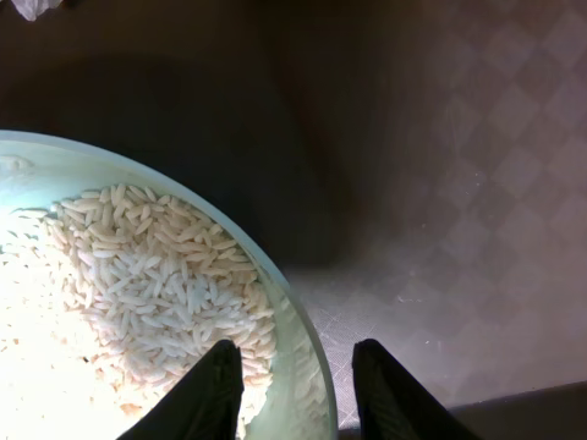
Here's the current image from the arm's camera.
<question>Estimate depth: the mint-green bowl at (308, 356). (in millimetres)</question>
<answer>98</answer>
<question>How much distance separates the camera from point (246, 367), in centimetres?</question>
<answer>11.2</answer>
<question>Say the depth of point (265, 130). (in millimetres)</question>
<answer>111</answer>
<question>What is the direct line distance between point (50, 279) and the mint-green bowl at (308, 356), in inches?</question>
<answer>2.8</answer>
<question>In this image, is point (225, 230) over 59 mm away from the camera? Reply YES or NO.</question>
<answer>YES</answer>
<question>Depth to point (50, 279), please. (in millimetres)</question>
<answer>105</answer>
